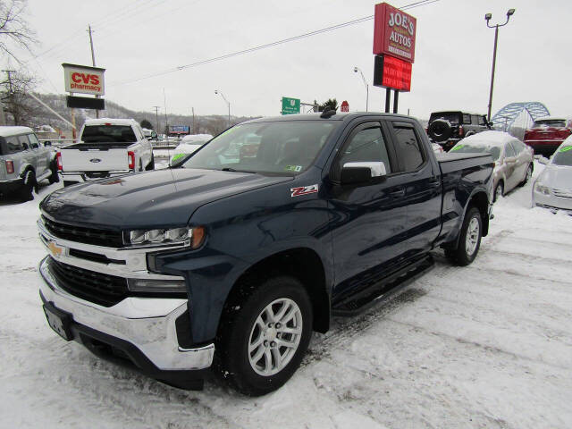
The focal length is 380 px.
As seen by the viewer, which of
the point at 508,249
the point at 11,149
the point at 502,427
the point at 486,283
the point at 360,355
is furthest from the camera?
the point at 11,149

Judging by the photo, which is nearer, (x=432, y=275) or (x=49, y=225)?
(x=49, y=225)

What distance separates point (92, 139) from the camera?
1141cm

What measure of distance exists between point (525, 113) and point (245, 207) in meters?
83.2

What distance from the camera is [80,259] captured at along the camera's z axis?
7.47 feet

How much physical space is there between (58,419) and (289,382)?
1.44 m

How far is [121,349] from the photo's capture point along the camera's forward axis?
2.09 m

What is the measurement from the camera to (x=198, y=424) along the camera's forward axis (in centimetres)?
231

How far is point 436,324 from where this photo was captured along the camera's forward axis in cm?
357

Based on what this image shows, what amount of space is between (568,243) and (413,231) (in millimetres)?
4154

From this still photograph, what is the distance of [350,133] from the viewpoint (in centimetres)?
319

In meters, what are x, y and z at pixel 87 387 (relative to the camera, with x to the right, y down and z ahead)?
(-1.36, 1.18, 2.63)

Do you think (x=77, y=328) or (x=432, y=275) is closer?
(x=77, y=328)

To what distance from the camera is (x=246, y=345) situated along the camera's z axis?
2309 millimetres

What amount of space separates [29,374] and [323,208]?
2.42 meters

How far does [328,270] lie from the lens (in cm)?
281

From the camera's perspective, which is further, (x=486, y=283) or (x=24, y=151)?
(x=24, y=151)

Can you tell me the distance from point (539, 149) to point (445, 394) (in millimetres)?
18600

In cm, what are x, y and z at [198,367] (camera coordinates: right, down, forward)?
(-48, 84, 212)

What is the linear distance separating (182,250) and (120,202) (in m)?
0.55

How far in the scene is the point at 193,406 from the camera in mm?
2469

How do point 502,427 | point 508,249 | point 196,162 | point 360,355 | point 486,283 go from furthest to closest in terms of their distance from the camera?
point 508,249, point 486,283, point 196,162, point 360,355, point 502,427

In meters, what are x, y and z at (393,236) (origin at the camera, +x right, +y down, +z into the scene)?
(0.99, 0.20, 3.53)
